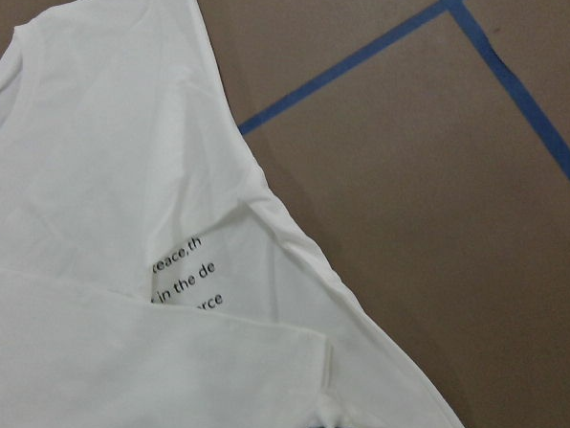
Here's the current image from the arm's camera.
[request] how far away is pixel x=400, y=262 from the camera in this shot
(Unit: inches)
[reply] Around 10.6 in
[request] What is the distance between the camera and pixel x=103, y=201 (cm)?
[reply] Around 36.1 cm
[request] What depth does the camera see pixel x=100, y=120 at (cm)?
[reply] Around 38.7 cm
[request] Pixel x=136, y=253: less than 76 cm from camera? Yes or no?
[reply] Yes
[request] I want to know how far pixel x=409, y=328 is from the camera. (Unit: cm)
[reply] Around 25.9 cm
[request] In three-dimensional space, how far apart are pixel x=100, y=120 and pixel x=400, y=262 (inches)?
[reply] Around 11.1 in
